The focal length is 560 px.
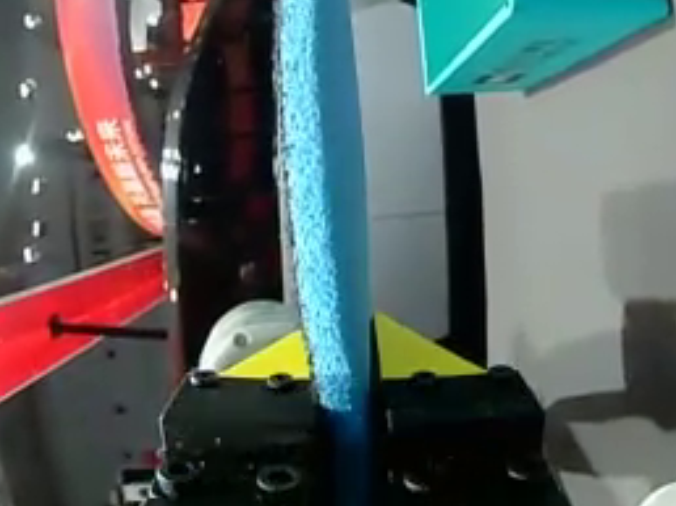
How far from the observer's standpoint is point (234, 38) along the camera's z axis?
8.527 feet

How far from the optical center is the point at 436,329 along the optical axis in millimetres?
2798

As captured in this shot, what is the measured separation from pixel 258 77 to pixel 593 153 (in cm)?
236.6

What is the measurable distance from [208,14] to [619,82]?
98.70 inches

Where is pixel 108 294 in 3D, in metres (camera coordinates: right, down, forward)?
(-3.005, 0.666, 6.951)

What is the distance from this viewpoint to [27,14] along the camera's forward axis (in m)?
5.844

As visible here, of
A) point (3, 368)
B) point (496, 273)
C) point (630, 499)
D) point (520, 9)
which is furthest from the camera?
point (3, 368)

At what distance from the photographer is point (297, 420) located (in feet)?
0.315

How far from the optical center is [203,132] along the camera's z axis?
2680mm

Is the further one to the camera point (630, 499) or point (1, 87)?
point (1, 87)

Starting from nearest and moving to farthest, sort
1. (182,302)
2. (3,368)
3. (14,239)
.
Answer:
1. (182,302)
2. (3,368)
3. (14,239)

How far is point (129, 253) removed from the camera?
7.394 m

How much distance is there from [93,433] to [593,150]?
7312 millimetres

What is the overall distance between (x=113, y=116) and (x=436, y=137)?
4986mm

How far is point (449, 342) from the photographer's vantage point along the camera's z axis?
9.055 feet

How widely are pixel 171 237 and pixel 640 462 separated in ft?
8.519

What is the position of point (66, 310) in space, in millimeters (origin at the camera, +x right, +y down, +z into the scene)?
(-3384, 876, 6449)

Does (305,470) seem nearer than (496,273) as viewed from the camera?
Yes

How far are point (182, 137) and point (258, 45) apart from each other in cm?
60.4

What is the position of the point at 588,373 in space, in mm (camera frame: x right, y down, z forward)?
(282, 151, 587)

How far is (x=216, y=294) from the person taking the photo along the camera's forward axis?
2.866m

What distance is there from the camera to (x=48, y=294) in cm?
621.7
